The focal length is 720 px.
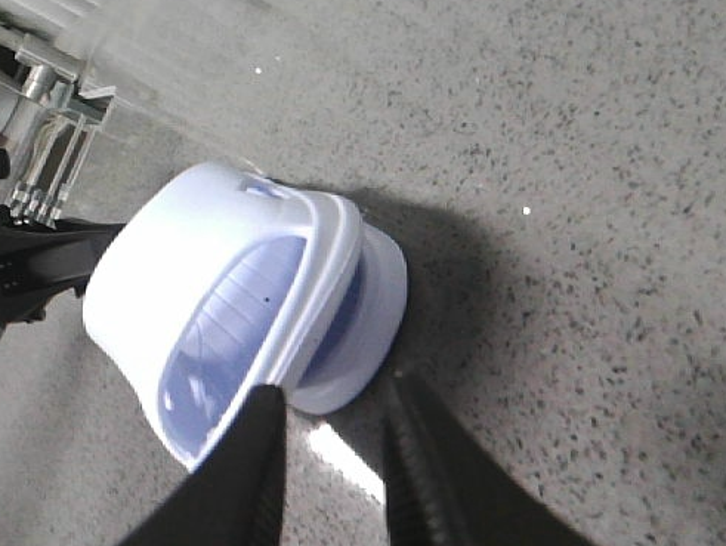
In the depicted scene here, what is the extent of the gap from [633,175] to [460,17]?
0.14m

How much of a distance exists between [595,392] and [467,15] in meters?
0.19

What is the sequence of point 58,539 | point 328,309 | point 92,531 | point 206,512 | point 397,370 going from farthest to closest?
1. point 58,539
2. point 92,531
3. point 397,370
4. point 328,309
5. point 206,512

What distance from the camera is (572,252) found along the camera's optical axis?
9.16 inches

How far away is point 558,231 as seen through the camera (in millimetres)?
240

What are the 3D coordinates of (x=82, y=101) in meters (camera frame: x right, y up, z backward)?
(-0.423, 0.258, -1.069)

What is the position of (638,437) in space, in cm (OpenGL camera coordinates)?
(7.1, -4.2, -19.5)

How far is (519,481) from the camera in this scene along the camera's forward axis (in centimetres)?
21.7

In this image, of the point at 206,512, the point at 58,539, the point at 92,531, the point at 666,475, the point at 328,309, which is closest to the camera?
the point at 206,512

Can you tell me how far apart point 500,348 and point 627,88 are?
9.5 centimetres

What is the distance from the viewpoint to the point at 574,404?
21.3cm

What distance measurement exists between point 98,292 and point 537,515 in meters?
0.23

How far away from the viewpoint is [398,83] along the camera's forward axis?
35.4 cm

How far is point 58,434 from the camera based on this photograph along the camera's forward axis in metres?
0.55

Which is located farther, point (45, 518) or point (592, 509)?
point (45, 518)

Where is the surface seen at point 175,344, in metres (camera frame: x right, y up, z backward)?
(-0.059, -0.022, -0.227)

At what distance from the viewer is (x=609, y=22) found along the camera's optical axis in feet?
0.84

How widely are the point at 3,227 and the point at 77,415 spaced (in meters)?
0.18

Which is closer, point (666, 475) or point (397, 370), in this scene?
point (666, 475)

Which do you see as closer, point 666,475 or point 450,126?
point 666,475

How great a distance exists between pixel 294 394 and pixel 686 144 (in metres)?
0.16

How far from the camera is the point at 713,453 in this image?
17.9cm

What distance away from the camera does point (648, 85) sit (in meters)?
0.23
